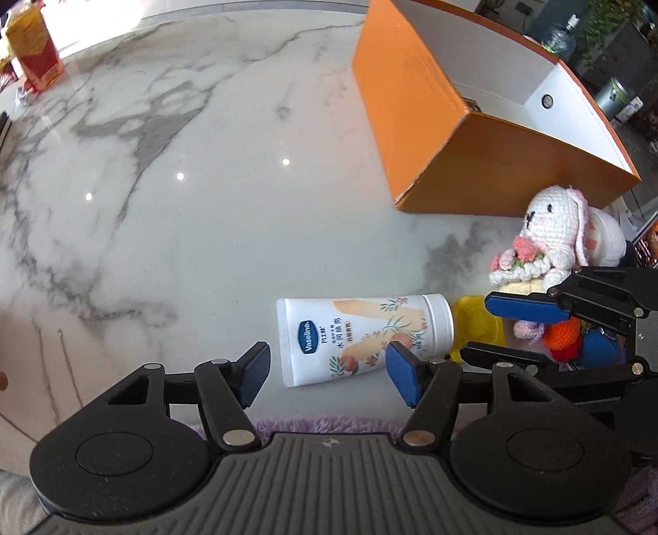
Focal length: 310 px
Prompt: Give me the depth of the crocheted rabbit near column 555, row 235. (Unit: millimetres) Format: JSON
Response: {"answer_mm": 188}

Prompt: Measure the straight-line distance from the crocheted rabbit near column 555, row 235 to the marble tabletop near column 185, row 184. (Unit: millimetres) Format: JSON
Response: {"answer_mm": 293}

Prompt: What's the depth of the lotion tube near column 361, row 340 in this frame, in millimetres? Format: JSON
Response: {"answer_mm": 177}

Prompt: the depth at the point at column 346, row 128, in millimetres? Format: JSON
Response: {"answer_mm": 266}

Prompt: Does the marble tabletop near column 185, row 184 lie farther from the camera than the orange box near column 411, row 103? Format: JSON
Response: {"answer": true}

